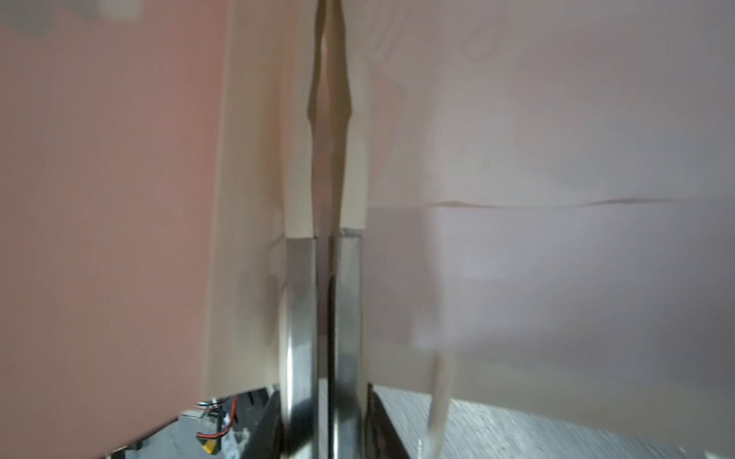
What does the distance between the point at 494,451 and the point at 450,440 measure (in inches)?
1.04

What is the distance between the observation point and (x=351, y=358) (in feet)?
0.254

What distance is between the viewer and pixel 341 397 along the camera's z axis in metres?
0.075

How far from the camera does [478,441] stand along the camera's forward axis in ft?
0.654

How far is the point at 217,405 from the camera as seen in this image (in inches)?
13.26

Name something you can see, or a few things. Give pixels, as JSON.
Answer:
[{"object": "bag", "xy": [48, 191]}]

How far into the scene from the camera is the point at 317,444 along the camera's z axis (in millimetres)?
73

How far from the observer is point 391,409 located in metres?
0.235

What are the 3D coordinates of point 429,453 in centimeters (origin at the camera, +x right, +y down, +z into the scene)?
(4.0, 14.2, 21.6)

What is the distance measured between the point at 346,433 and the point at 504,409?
15.6 cm

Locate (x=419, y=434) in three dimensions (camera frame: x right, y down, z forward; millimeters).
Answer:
(34, 134, 221)

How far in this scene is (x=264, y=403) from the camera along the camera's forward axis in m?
0.305

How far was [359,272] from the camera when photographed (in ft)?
0.268
